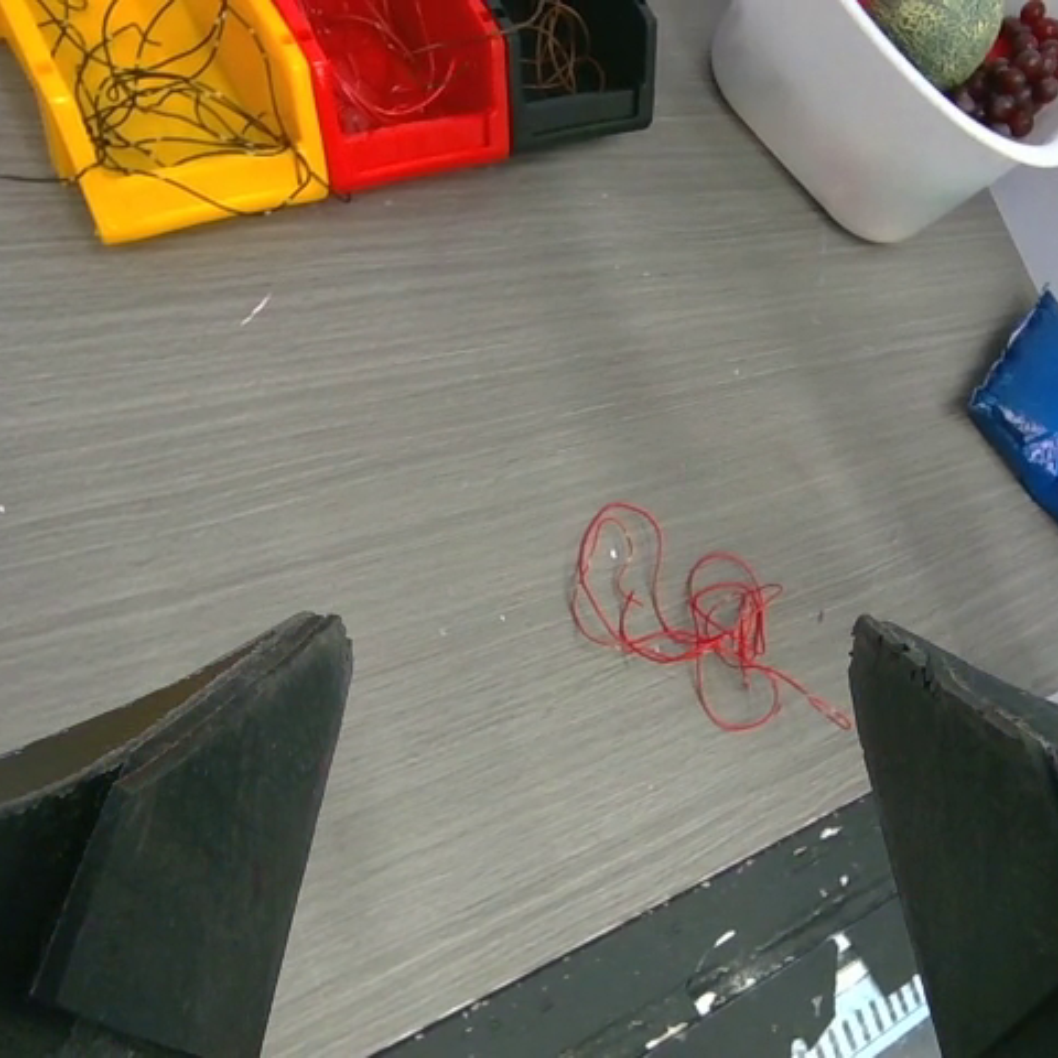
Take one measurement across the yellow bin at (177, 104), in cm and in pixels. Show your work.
Real span: about 12.4 cm
Edges: (42, 122), (309, 76)
Apparent span = sqrt((309 - 42)^2 + (122 - 76)^2) = 271 px
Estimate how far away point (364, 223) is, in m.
0.509
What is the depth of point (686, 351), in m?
0.585
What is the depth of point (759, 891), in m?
0.486
